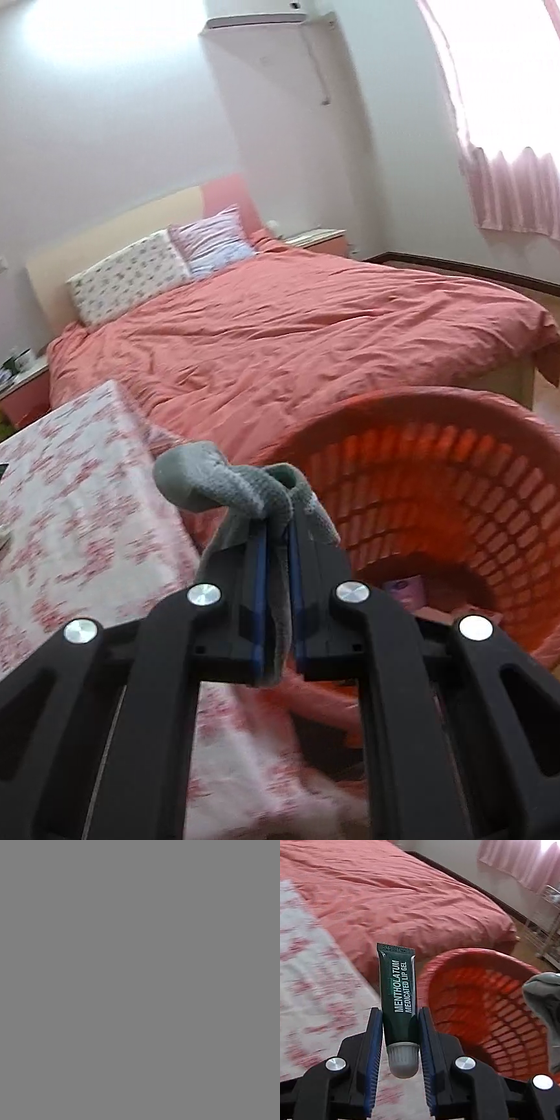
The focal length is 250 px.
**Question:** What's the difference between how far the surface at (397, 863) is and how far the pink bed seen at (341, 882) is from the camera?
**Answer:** 35.9 cm

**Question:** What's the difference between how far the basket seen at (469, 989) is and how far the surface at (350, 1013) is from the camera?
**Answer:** 21.5 cm

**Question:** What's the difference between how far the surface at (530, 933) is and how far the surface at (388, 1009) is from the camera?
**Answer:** 214.7 cm

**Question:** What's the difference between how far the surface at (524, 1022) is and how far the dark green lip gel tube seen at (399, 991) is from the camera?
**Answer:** 34.5 cm

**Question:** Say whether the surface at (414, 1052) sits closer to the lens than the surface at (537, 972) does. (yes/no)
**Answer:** yes

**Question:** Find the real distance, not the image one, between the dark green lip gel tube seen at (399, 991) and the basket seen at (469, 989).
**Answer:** 37.1 cm

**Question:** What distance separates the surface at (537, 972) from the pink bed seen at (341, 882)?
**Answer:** 96.8 cm

